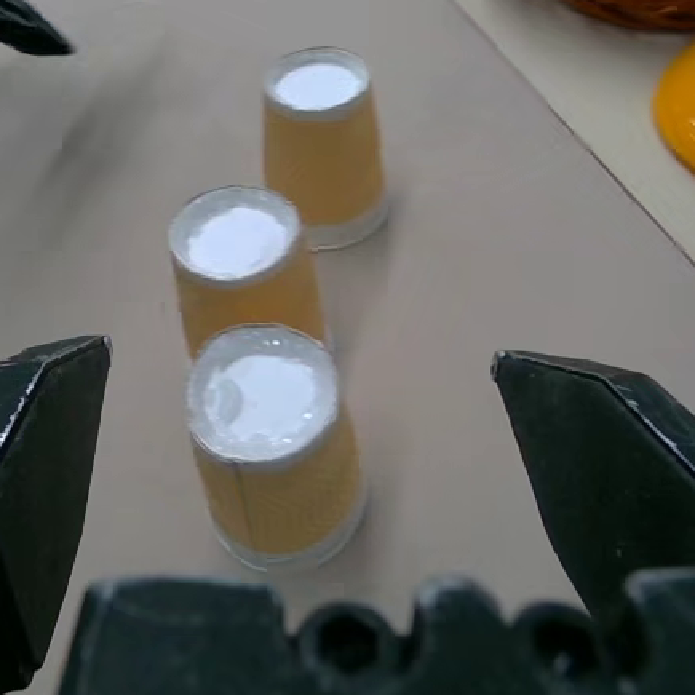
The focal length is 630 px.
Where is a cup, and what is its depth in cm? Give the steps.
Pixel: (321, 139)
Endpoints: (309, 48), (333, 248)
Span in pixels = sqrt((333 - 309)**2 + (248 - 48)**2) = 201 px
Physical span ~ 10.3 cm
Depth = focal length * physical span / span in pixels = 630 * 10.3 / 201 = 32.3 cm
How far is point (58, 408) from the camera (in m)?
0.077
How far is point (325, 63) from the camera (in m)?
0.315
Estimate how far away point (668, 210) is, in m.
0.338
